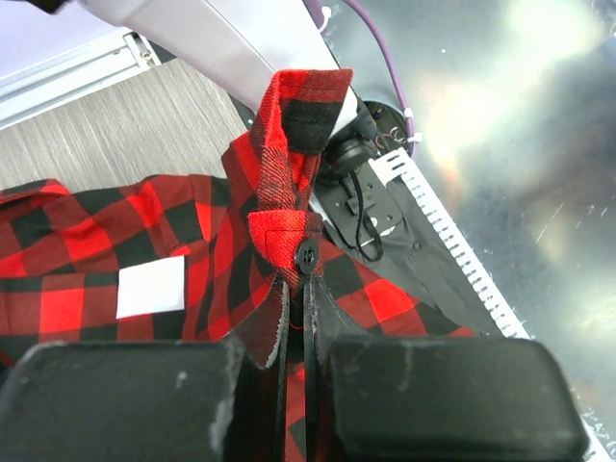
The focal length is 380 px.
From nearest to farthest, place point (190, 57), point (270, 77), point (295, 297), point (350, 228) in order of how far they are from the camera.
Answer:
1. point (295, 297)
2. point (190, 57)
3. point (270, 77)
4. point (350, 228)

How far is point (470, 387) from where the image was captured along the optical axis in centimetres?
3.1

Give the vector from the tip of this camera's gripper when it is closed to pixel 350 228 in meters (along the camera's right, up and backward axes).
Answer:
(0.048, 0.023, -0.255)

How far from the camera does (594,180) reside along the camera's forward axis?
44.8 centimetres

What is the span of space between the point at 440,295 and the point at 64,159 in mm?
430

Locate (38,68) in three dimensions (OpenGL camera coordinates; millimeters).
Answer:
(-326, 198, -451)

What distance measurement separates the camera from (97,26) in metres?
0.463

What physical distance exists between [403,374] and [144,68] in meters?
0.524

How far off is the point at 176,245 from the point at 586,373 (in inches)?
17.59

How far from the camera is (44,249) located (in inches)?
14.68

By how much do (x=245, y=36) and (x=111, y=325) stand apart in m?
0.318

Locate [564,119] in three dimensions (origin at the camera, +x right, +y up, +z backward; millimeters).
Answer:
(318, 141, -466)

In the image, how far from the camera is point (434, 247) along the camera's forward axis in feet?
1.351

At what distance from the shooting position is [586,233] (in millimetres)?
430

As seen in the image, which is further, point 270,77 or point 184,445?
point 270,77

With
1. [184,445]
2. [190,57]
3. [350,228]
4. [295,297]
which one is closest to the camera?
[184,445]

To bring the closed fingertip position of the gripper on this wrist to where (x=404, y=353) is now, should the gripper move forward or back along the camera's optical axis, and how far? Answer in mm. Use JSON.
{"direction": "back", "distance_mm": 116}

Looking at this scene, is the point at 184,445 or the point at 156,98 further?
the point at 156,98

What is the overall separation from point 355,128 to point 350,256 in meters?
0.160

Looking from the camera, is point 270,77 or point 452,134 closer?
point 270,77

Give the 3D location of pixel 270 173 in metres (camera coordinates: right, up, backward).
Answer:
(-0.013, 0.021, -0.131)

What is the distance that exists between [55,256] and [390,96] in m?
0.407

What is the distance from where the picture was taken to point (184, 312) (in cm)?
36.7

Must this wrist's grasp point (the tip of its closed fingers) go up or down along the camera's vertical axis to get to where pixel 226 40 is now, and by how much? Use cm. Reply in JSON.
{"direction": "up", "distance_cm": 9.4}

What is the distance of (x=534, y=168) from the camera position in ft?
1.465

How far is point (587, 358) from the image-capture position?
396 millimetres

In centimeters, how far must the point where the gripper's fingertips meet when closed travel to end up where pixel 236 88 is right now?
9.5
